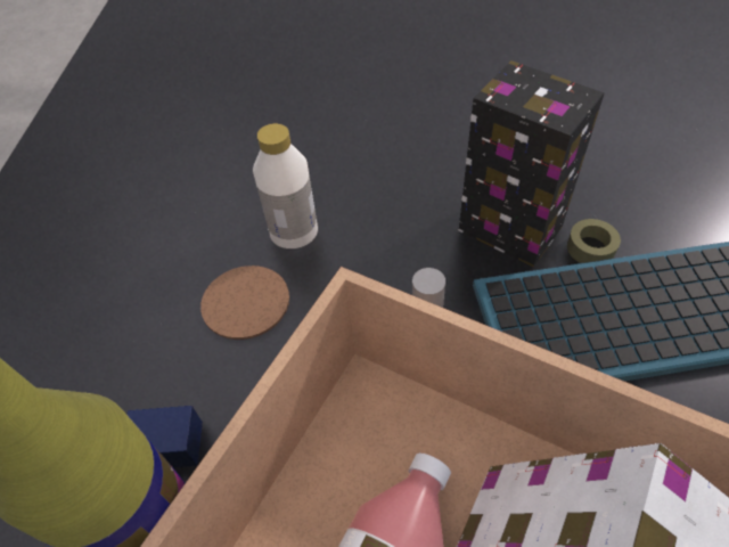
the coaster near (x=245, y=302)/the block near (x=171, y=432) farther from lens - The coaster.
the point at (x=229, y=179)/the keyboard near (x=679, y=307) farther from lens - The point at (x=229, y=179).
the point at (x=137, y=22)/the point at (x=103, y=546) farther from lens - The point at (x=137, y=22).
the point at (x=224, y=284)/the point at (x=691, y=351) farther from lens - The point at (x=224, y=284).
